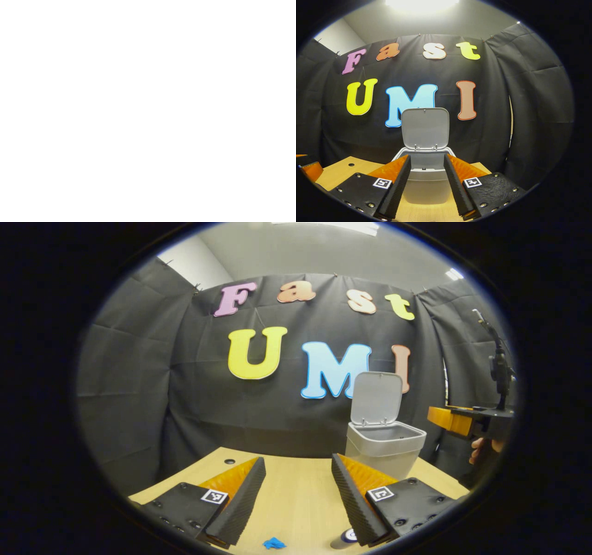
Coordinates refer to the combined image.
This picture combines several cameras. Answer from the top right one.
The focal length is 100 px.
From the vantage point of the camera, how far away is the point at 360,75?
1.691 ft

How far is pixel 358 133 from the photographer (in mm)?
499

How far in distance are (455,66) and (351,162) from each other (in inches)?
46.96

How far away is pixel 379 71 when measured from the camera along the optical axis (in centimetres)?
55.5

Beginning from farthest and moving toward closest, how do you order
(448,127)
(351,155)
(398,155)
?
(351,155) → (448,127) → (398,155)

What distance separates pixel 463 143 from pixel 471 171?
0.62 metres

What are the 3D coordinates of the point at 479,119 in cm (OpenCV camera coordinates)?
(26.4, 7.0, 68.6)

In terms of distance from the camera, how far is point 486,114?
2.264ft

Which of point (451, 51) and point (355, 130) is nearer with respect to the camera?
point (355, 130)

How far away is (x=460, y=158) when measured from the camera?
665mm

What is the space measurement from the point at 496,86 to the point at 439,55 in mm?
509

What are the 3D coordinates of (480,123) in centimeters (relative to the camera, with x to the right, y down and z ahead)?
(27.1, 10.1, 68.7)

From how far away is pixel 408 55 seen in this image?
1.983ft

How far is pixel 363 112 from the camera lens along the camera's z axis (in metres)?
0.50

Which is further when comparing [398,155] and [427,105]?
[427,105]

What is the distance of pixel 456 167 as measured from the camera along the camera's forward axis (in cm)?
10.0

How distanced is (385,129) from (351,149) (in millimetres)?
445
